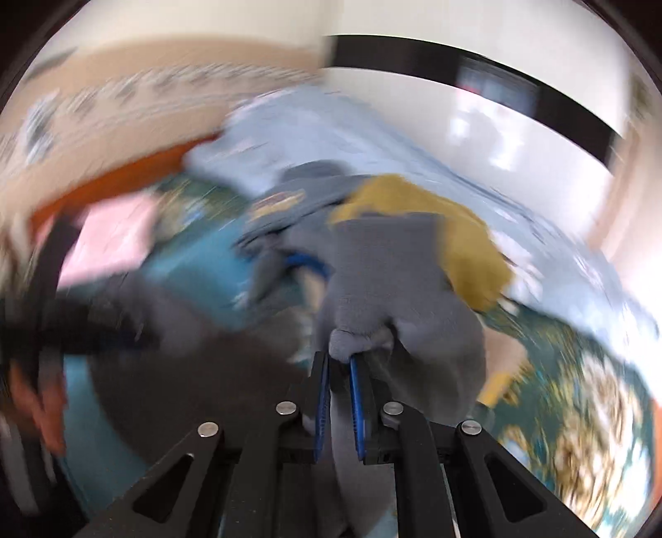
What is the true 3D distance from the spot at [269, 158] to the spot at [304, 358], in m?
0.678 m

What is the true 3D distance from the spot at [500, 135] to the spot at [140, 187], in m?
1.858 m

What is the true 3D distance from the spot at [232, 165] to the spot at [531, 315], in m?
0.932 m

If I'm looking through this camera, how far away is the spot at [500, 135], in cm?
107.7 cm

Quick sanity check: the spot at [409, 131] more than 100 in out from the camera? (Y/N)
N

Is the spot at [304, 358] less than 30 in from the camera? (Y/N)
Y

